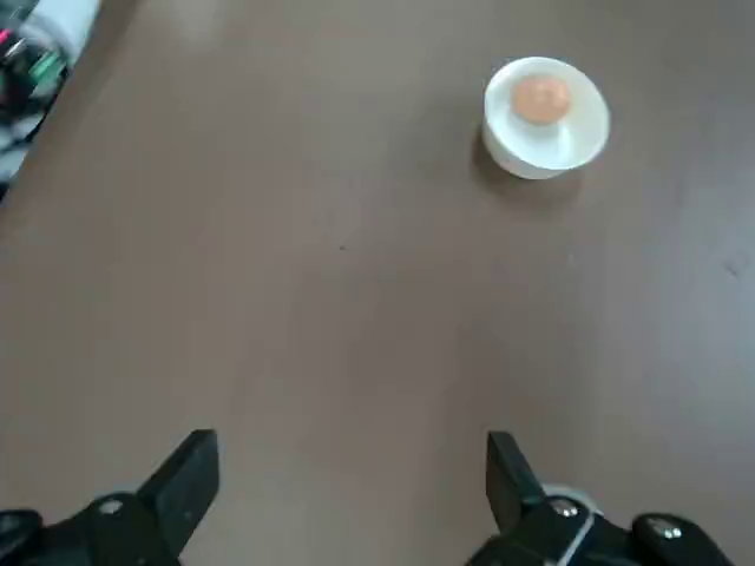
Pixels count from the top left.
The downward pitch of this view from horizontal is 75 degrees.
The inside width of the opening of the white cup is 0.11 m.
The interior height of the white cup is 0.05 m.
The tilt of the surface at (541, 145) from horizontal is 3 degrees.
